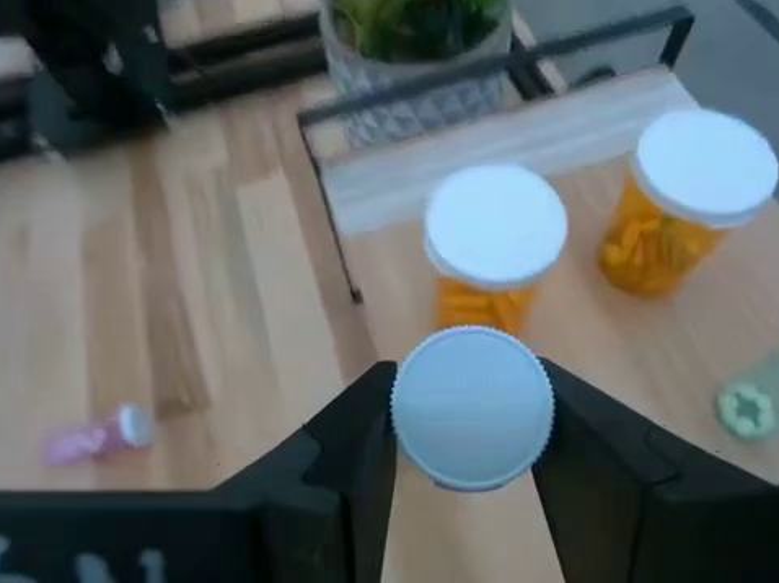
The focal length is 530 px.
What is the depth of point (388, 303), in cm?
22.6
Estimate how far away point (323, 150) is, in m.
0.463
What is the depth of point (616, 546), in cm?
6.6
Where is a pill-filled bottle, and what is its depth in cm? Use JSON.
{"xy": [704, 165], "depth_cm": 16.8}
